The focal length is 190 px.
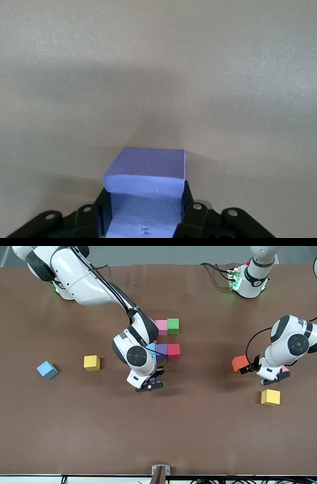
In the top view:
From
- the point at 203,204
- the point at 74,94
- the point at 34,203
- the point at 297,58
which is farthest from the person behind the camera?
the point at 34,203

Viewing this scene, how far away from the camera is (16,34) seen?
0.175m

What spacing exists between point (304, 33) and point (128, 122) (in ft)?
0.536

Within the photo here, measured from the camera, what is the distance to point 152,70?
0.556ft

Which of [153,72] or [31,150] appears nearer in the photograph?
[153,72]

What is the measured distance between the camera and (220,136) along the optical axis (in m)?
0.176

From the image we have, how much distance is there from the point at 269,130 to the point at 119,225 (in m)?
0.147

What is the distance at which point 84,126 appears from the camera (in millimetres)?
187

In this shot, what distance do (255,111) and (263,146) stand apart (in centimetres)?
3.4

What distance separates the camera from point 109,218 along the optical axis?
0.131m

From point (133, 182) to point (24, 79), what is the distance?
149 mm

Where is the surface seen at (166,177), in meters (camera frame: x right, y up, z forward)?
(0.005, -0.038, 0.128)

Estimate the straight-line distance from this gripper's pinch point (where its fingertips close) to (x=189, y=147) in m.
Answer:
0.055

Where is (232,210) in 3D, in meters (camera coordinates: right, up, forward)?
(0.041, -0.051, 0.107)

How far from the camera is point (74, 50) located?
6.80 inches

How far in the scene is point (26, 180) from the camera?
0.679ft

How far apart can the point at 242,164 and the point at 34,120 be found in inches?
8.18

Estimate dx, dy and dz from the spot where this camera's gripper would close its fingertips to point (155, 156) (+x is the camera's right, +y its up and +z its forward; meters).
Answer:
(0.007, 0.028, 0.004)

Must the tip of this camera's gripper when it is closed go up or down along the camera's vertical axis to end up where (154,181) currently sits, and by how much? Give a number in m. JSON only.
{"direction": "up", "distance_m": 0.018}

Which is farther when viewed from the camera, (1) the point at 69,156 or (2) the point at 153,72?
(1) the point at 69,156

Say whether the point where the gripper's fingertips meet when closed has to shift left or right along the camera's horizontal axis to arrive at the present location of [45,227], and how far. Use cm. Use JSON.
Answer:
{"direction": "left", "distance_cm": 4.7}

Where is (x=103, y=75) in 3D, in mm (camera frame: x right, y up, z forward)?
(-51, 40, 175)

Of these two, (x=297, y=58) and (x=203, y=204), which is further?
(x=297, y=58)

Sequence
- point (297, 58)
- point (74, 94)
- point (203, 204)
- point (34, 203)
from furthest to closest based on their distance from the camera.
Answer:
point (34, 203), point (74, 94), point (297, 58), point (203, 204)

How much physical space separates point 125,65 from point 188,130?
8.1cm

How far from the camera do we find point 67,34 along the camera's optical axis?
0.170 m

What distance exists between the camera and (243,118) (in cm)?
17.0
